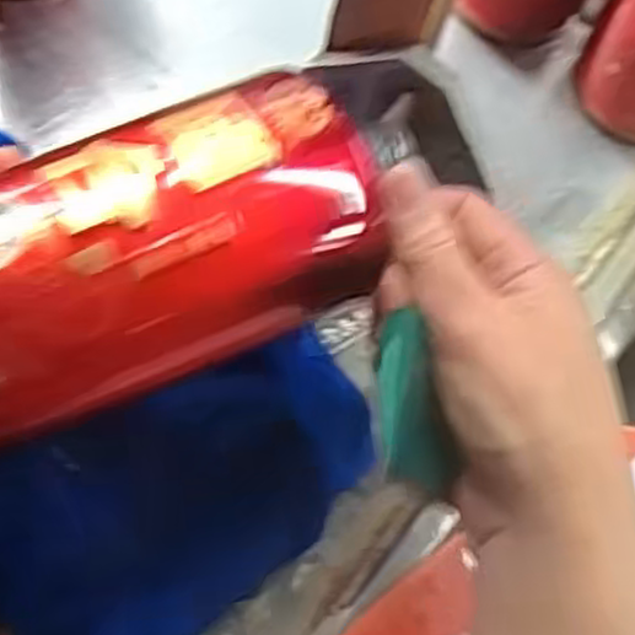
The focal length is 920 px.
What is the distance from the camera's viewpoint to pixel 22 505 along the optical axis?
0.35 m

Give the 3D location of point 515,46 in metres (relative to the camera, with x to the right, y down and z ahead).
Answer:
(0.107, -0.149, 0.504)

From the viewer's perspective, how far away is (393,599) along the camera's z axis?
38.0 cm

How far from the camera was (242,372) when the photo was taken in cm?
37.9

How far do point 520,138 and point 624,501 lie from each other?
276 millimetres

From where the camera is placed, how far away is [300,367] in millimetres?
391

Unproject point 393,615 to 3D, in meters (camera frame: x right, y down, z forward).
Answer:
(0.030, 0.118, 0.376)

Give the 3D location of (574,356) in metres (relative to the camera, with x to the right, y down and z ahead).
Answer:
(0.073, 0.011, 0.270)

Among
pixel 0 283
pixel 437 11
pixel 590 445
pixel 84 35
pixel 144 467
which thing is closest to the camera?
pixel 0 283

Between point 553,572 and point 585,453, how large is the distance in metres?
0.04

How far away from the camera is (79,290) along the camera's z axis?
247 mm

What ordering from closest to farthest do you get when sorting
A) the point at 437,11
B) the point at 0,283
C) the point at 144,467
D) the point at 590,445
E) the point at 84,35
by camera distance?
the point at 0,283
the point at 590,445
the point at 437,11
the point at 144,467
the point at 84,35

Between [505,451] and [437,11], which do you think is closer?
[505,451]

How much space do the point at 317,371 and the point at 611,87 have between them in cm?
21.3

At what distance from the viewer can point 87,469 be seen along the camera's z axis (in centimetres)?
36.3

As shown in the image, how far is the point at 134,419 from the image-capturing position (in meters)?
0.37

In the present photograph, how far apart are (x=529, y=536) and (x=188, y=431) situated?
15.0cm

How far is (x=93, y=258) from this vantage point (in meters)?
0.25

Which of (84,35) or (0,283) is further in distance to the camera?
(84,35)

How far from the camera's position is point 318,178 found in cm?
32.4

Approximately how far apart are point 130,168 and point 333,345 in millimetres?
176

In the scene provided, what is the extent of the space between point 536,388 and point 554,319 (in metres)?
0.03

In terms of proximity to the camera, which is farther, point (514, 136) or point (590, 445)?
point (514, 136)
